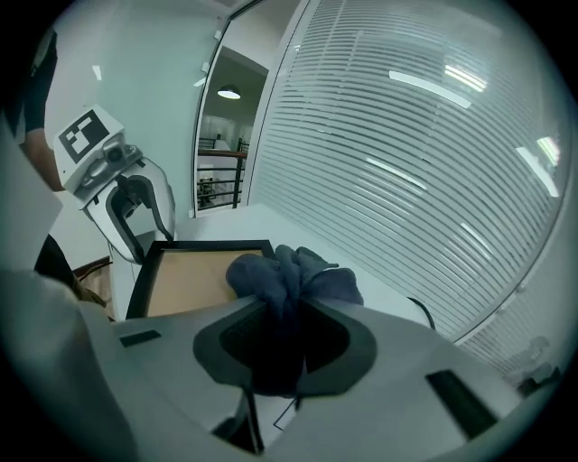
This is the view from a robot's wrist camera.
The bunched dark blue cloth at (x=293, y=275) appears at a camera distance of 10.4 centimeters.
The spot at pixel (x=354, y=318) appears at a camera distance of 6.1 centimeters.
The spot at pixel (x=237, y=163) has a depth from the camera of 170.4 centimeters.
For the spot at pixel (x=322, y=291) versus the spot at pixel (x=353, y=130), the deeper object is the spot at pixel (x=353, y=130).
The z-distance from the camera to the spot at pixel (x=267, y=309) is 8.8 centimeters.
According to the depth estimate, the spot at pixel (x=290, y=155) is 44.5 centimeters from the camera.
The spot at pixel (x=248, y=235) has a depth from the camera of 22.6 centimeters.
